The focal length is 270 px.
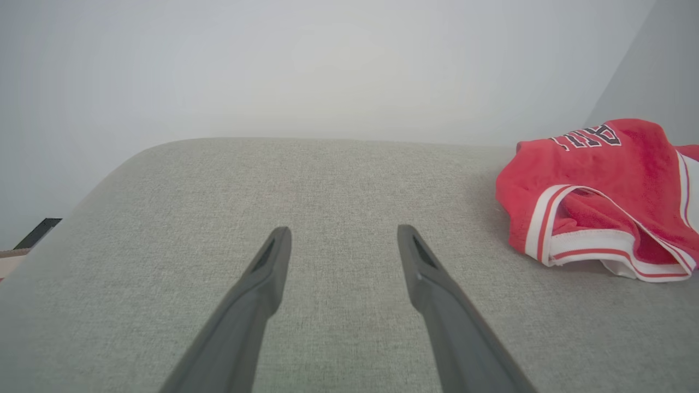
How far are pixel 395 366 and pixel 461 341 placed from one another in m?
0.121

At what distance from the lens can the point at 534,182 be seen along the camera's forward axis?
0.250 meters

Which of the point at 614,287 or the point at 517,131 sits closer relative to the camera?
the point at 614,287

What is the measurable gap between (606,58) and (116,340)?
34.37 inches

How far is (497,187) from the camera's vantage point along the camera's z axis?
256mm

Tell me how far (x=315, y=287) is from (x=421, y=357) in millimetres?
86

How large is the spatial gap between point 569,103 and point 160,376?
817 millimetres

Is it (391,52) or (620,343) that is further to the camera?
(391,52)

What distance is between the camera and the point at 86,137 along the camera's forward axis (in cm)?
57.1

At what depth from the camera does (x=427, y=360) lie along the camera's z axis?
16.6 cm

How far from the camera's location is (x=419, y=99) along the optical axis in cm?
56.1

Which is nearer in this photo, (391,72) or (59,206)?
(391,72)

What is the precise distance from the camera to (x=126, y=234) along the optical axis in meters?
0.241

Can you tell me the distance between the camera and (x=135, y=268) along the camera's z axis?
0.693ft

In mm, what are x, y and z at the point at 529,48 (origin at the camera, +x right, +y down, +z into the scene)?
(354, -317, 509)

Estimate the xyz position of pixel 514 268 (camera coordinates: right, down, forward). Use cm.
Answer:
(13.7, 4.9, 21.9)

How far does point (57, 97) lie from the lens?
0.514 metres

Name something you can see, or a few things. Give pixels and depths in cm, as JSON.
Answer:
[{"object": "garment", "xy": [600, 179], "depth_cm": 25.7}]
